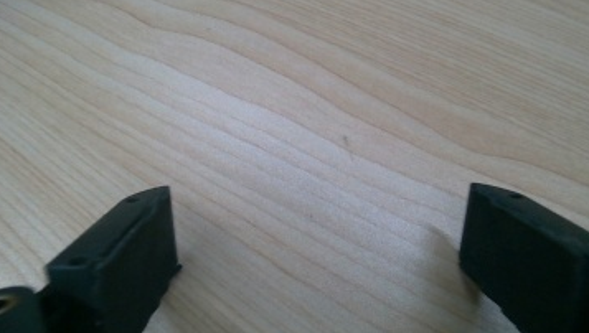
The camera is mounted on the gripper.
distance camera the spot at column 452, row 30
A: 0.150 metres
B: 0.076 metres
A
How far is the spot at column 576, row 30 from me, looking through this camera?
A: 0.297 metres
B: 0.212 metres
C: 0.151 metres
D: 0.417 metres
C
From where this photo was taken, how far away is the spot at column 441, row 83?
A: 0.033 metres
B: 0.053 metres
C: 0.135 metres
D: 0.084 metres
C
